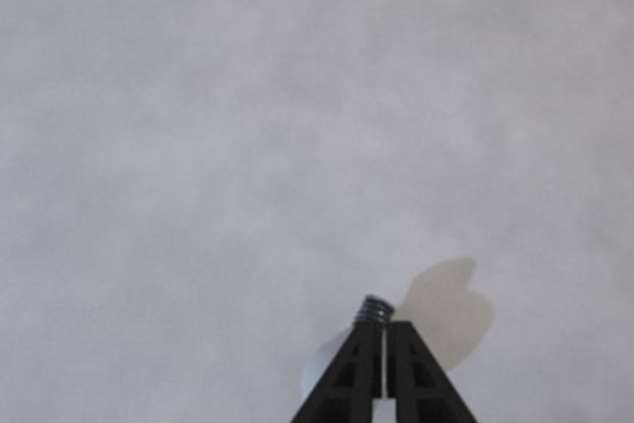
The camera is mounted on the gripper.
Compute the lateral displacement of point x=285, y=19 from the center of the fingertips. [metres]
left 0.055

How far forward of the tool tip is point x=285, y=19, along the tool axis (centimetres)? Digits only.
16.1

